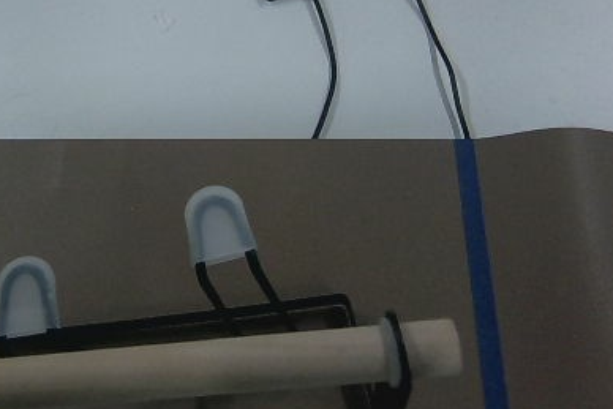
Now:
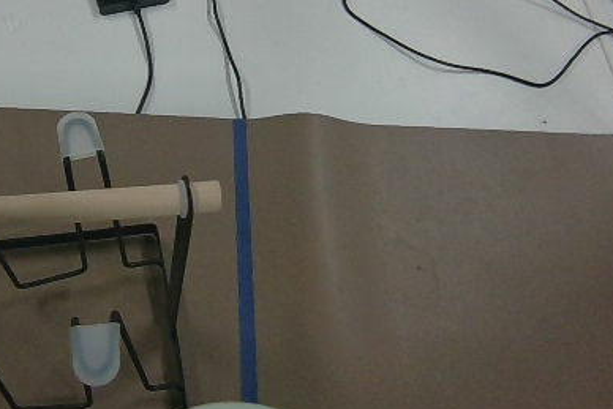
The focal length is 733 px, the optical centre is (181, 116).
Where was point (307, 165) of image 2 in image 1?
[569, 204]
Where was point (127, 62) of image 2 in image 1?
[303, 59]
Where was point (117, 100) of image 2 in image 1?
[294, 109]
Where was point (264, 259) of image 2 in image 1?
[514, 350]
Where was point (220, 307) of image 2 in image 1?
out of view
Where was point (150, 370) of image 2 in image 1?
out of view
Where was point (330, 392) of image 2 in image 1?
out of view
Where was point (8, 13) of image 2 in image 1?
[158, 9]
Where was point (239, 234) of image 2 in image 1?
[473, 311]
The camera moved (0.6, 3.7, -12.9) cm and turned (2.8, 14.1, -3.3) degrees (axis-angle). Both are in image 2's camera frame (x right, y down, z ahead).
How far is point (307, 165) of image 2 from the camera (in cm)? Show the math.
In image 1: (569, 204)
Lens distortion: small
Without the rotation = (569, 204) rotated by (-2.8, -14.1, 3.3) degrees = (357, 247)
Disparity in y = 247 − 165 = 82 px
Pixels from centre = 247 − 116 = 131 px
Depth = (focal length × move down − pixels from centre × move ahead) / disparity = (733 × 3.7 − 131 × (-12.9)) / 82 = (2712.1 − (-1689.9)) / 82 = 4402 / 82 = 53.7 cm
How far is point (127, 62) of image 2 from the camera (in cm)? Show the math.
In image 1: (303, 59)
Lens distortion: small
Without the rotation = (303, 59) rotated by (-2.8, -14.1, 3.3) degrees = (123, 97)
Disparity in y = 97 − 62 = 35 px
Pixels from centre = 97 − 116 = -19 px
Depth = (focal length × move down − pixels from centre × move ahead) / disparity = (733 × 3.7 − (-19) × (-12.9)) / 35 = (2712.1 − 245.1) / 35 = 2467 / 35 = 70.5 cm
